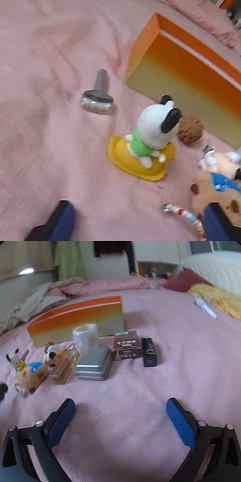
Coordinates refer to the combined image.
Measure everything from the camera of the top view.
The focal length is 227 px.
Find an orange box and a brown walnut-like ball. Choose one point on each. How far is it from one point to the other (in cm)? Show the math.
Orange box: at (198, 81), depth ≈ 21.7 cm
Brown walnut-like ball: at (190, 129), depth ≈ 21.0 cm
Gap in the image plane ≈ 5.1 cm
Depth gap = 21.7 - 21.0 = 0.7 cm
Total distance = √(gap in the image plane² + depth gap²) = √(5.1² + 0.7²) = 5.1 cm
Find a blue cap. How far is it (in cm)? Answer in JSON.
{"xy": [220, 183], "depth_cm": 15.8}
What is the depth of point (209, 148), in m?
0.20
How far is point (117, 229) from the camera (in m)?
0.12
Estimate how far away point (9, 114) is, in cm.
12.4
